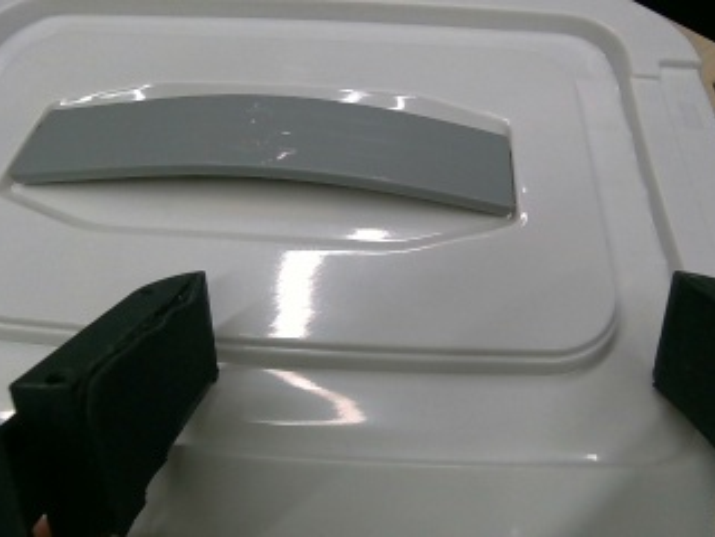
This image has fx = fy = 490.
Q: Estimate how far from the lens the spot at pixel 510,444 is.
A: 88 mm.
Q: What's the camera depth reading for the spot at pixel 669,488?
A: 79 mm.
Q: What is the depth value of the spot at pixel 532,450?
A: 87 mm.
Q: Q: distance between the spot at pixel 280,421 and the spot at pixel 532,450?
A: 47 mm.
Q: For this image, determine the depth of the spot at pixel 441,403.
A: 93 mm.
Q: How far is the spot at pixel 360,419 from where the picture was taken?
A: 92 mm.
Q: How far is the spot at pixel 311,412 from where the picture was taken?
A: 94 mm.
